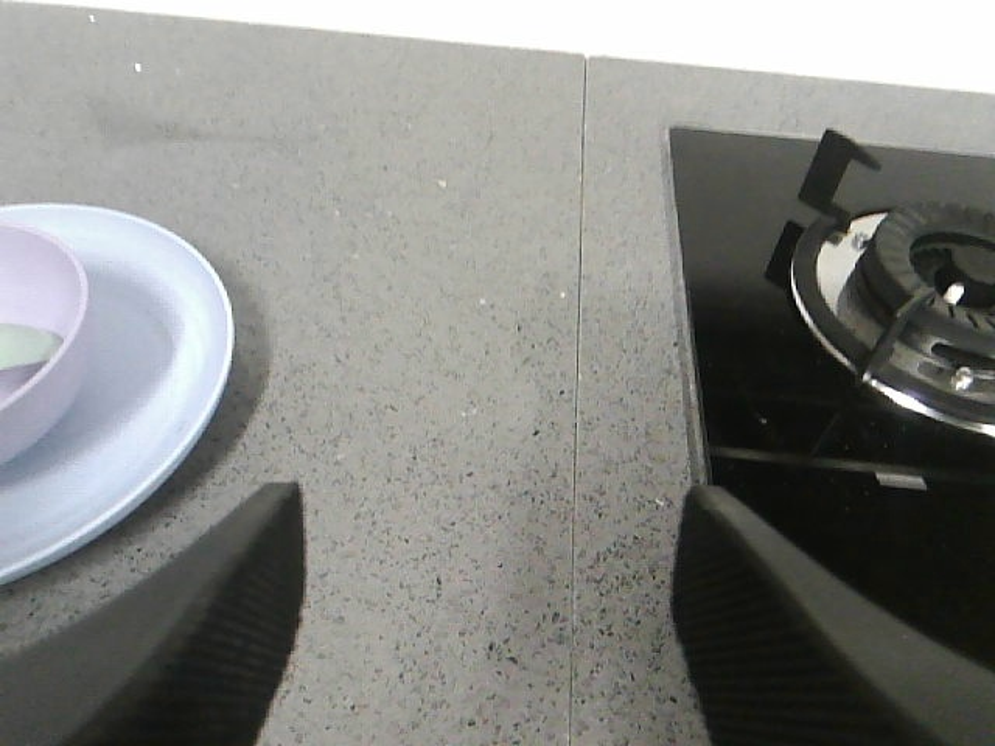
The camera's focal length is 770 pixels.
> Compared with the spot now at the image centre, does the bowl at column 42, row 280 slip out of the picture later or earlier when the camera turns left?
Later
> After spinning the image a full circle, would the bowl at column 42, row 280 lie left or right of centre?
Left
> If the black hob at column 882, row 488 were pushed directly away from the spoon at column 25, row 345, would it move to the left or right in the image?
Right
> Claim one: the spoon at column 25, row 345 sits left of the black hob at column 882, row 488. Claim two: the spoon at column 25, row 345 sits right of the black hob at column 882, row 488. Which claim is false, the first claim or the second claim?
The second claim
